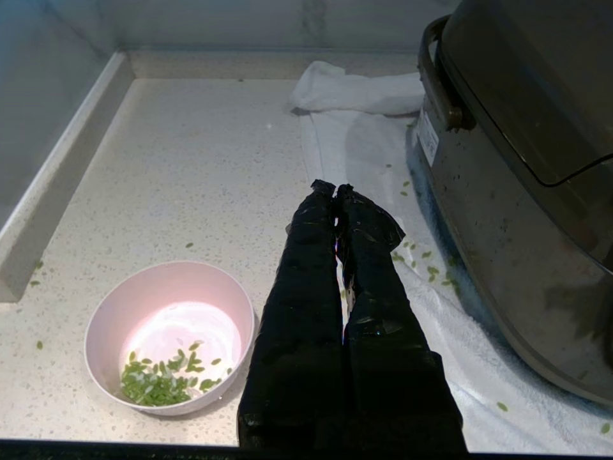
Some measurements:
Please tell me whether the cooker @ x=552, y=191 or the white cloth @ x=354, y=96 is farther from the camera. The white cloth.
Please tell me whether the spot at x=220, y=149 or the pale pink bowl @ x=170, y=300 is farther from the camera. The spot at x=220, y=149.
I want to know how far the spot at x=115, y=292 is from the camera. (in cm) 31.0 cm.
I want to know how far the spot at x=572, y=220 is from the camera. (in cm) 21.6 cm.
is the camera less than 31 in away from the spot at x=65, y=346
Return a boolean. True
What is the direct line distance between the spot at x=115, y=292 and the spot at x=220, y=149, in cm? 25.1 cm.
